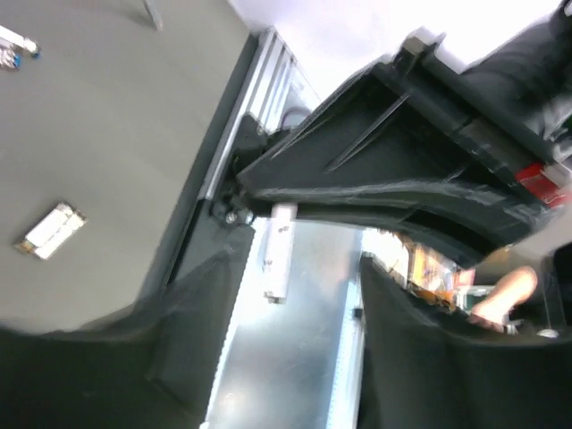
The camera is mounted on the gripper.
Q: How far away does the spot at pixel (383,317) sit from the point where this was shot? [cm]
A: around 11.9 cm
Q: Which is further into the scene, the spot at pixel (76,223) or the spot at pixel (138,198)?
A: the spot at pixel (138,198)
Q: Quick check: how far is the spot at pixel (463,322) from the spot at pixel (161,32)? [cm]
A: around 52.3 cm
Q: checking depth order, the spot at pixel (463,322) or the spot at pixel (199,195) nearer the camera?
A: the spot at pixel (463,322)
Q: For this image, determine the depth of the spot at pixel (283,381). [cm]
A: around 61.4 cm
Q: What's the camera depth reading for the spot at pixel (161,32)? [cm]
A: around 46.9 cm
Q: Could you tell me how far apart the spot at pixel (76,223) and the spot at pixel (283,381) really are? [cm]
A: around 43.8 cm
